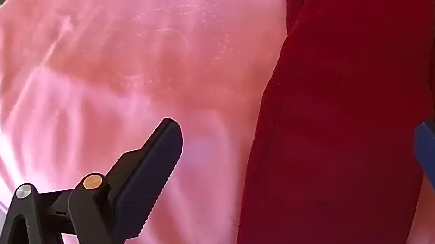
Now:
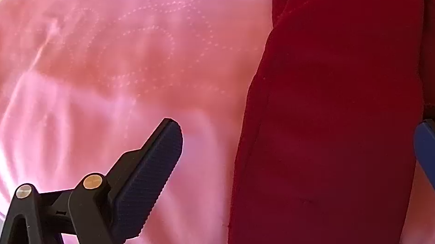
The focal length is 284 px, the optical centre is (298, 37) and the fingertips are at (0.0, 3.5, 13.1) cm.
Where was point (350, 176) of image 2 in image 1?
[360, 181]
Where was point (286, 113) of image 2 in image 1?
[300, 118]
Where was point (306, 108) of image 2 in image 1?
[320, 114]
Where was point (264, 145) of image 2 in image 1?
[277, 148]
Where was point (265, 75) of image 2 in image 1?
[279, 80]
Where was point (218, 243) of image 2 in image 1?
[227, 242]
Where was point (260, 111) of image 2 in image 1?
[274, 115]
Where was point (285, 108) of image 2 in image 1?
[300, 114]
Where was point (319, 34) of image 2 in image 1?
[334, 43]
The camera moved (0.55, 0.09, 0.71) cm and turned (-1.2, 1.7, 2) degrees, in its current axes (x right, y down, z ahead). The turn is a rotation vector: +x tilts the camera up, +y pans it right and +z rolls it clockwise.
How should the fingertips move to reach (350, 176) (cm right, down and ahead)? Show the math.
Same point in image 1: (360, 181)
Lens distortion: too large to triangulate
Depth by eye ≈ 16.8 cm
Right of the camera ≈ 3.4 cm
Down from the camera ≈ 9.1 cm
From the fingertips = (right, down, depth) - fingertips = (3.4, 9.1, 16.8) - (0.0, 3.5, 13.1) = (3.4, 5.6, 3.7) cm
Between the fingers? no
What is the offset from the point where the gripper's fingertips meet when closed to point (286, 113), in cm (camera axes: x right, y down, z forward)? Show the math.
Same point in image 1: (300, 118)
Lens distortion: small
Without the rotation = (300, 118) rotated by (1.2, -1.7, -2) degrees = (294, 112)
Disparity in x = 294 - 286 = 8 px, too small to triangulate
Depth by eye ≈ 20.3 cm
Right of the camera ≈ -0.9 cm
Down from the camera ≈ 5.6 cm
From the fingertips = (right, down, depth) - fingertips = (-0.9, 5.6, 20.3) - (0.0, 3.5, 13.1) = (-0.9, 2.1, 7.2) cm
Between the fingers? no
